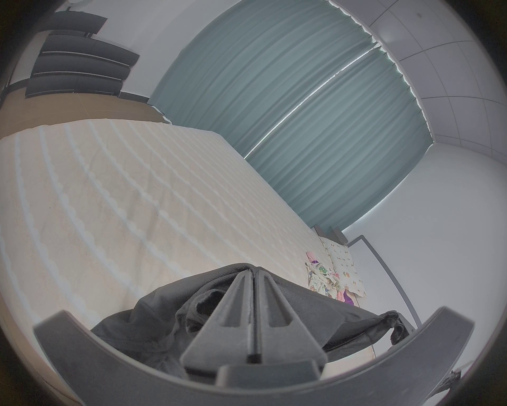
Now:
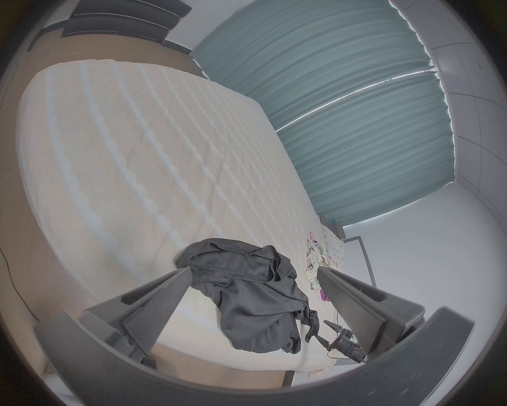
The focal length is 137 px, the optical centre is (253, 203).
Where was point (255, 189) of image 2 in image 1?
[213, 230]
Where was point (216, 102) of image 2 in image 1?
[157, 142]
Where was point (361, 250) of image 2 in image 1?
[369, 249]
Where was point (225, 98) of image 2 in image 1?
[171, 136]
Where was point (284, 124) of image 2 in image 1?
[252, 147]
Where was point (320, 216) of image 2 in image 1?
[315, 228]
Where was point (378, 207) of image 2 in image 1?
[370, 199]
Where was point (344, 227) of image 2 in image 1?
[343, 232]
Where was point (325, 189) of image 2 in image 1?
[312, 200]
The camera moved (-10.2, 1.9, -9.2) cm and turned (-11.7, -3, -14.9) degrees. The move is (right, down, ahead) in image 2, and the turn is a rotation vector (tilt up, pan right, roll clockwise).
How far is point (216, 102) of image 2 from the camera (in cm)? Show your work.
Match in image 1: (157, 142)
Lens distortion: too large to triangulate
Estimated depth: about 45.0 cm
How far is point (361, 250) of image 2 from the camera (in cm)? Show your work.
Match in image 1: (369, 249)
Lens distortion: too large to triangulate
Estimated depth: about 137.2 cm
